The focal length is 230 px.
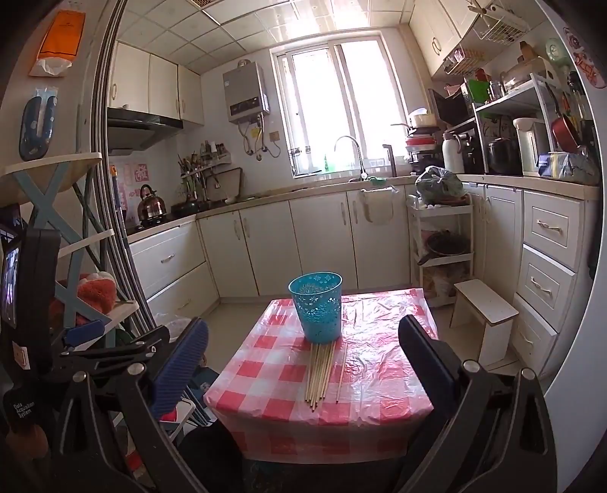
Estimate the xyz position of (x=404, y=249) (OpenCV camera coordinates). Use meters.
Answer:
(0.653, -0.031, 1.423)

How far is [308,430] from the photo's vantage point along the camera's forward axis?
1.128 ft

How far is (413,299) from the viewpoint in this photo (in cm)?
68.4

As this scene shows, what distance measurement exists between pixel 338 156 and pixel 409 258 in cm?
105.0

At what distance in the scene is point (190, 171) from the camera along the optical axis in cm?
195.4

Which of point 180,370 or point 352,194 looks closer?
point 180,370

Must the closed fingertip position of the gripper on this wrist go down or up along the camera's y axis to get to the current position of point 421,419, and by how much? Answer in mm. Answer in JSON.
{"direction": "down", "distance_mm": 255}

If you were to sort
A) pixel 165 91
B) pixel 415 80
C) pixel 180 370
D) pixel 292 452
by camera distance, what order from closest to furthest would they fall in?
1. pixel 180 370
2. pixel 292 452
3. pixel 165 91
4. pixel 415 80

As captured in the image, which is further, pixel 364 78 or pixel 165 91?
pixel 364 78

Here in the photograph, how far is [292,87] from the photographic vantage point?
5.774 feet

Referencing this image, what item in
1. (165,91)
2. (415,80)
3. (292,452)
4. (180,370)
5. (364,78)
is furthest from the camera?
(364,78)

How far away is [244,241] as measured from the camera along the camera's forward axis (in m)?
1.635

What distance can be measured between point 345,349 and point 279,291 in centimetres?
120.7

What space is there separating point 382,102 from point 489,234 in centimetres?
147.0

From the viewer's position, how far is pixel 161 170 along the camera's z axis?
1.855m

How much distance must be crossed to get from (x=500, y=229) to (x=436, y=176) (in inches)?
17.09

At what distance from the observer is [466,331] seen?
37.67 inches

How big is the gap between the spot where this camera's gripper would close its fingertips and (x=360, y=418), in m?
0.340

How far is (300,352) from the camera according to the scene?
0.559 meters

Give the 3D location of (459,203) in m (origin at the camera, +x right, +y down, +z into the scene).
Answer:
(0.843, -0.273, 1.042)

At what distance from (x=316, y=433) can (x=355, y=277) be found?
4.174 feet

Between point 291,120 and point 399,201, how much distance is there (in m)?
1.245

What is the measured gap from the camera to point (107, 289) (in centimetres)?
34.0

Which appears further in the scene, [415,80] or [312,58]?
[312,58]

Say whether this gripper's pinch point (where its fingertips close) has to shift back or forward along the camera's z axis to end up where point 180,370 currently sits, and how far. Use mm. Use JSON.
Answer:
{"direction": "back", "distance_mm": 48}

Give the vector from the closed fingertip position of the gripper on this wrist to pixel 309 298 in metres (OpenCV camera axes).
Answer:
(0.011, 0.064, 0.400)

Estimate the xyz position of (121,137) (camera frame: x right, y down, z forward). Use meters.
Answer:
(-1.315, -0.848, 1.142)
